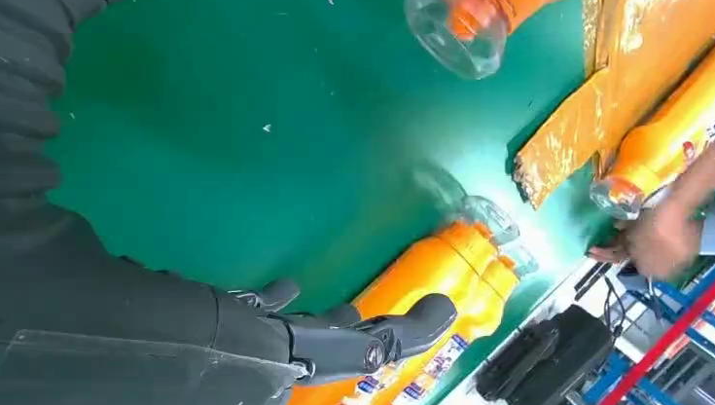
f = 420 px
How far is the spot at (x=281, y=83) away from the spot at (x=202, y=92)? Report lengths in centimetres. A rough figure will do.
4 centimetres
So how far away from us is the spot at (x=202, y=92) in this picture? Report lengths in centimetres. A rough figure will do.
21 centimetres
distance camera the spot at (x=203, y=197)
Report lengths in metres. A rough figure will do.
0.25 metres
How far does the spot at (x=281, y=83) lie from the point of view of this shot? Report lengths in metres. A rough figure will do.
0.24 metres
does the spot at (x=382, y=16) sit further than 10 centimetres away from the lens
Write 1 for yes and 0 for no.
1
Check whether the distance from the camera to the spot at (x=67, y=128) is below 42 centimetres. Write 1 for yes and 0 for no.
1
